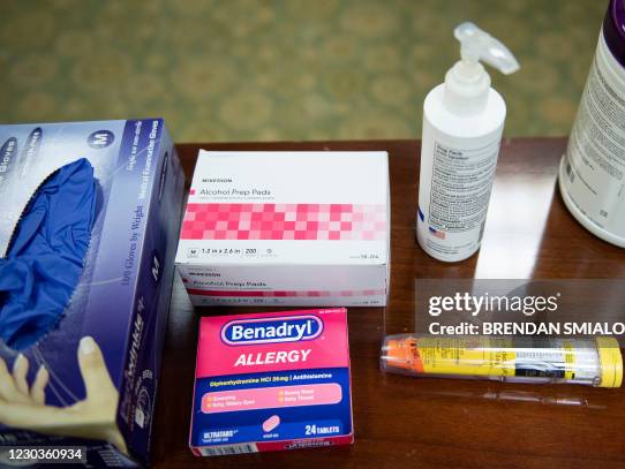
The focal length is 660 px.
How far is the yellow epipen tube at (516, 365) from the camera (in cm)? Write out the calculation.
Edge pixels: (380, 358), (623, 363)
Actual size ≈ 20.7 cm
Size in pixels = √((623 - 380)² + (363 - 358)²) = 243 px
Distance = focal length · actual size / size in pixels = 660 · 20.7 / 243 = 56.2 cm
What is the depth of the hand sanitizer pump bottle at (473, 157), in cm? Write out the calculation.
Edge pixels: (482, 29), (434, 259)
Actual size ≈ 18.2 cm
Size in pixels = √((482 - 434)² + (259 - 29)²) = 235 px
Distance = focal length · actual size / size in pixels = 660 · 18.2 / 235 = 51.1 cm
